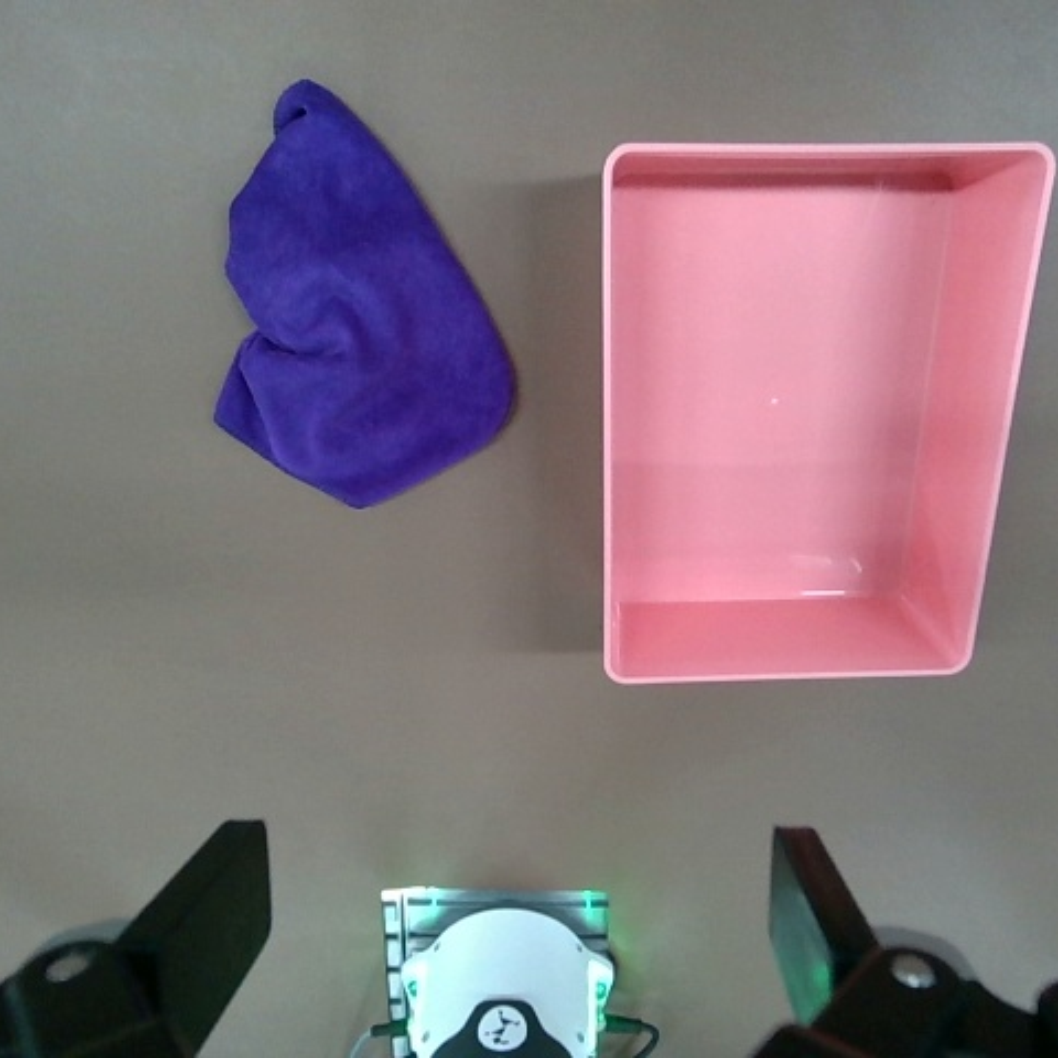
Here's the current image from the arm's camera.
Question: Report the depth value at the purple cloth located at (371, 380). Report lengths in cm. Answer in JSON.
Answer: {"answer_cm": 56}

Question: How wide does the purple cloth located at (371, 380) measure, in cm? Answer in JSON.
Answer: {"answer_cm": 16}

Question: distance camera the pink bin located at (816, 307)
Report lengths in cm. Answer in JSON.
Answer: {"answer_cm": 56}

